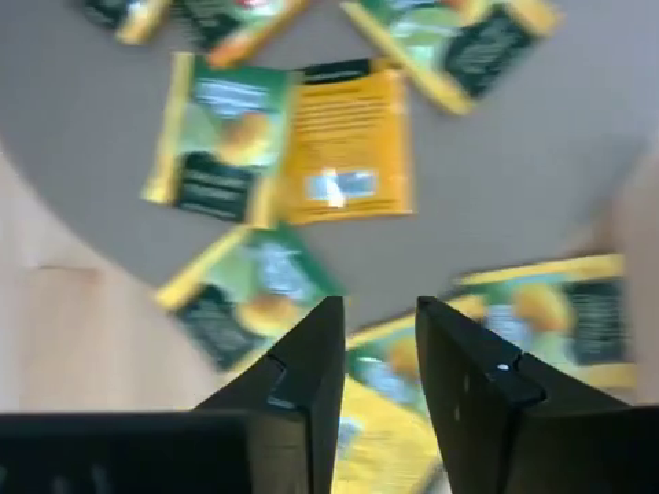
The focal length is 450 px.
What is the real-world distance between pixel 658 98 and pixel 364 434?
0.215m

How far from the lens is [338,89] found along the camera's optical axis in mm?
213

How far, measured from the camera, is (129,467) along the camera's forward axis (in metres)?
0.035

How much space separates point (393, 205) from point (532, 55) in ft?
0.318

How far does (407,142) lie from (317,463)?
17.7 centimetres

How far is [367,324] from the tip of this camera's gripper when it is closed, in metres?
0.115

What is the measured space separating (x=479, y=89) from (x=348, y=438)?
0.590 feet

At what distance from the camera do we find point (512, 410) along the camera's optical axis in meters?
0.060

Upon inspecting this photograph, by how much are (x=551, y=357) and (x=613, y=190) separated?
0.087 metres

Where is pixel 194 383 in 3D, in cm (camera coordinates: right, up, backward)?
(-7.0, -7.1, -23.3)

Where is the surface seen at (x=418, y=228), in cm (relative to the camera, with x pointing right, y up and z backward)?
(4.4, 0.9, -21.8)

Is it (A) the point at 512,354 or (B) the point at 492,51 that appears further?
(B) the point at 492,51

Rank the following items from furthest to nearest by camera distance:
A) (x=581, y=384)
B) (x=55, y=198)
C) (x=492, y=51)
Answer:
(x=55, y=198)
(x=492, y=51)
(x=581, y=384)

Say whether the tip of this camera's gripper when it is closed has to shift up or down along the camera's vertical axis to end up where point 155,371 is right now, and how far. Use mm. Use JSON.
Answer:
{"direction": "down", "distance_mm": 46}

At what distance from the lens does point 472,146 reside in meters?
0.213

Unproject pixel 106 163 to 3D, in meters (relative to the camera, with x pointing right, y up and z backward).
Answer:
(-0.112, 0.042, -0.229)

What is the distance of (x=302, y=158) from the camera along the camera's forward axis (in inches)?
8.52

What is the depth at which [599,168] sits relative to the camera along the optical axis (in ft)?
0.685

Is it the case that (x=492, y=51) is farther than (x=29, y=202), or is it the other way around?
(x=29, y=202)

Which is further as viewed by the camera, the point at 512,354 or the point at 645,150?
the point at 645,150

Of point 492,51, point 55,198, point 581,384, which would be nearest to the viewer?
point 581,384

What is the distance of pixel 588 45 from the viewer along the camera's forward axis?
0.205m

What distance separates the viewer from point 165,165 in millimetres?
225

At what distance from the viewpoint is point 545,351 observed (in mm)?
215

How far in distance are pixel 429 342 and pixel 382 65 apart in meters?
0.159

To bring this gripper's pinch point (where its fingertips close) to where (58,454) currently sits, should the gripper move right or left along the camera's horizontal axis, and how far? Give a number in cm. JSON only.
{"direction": "left", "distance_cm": 3.5}

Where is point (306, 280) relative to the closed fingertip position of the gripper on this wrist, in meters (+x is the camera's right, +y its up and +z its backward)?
(-0.026, 0.002, -0.112)
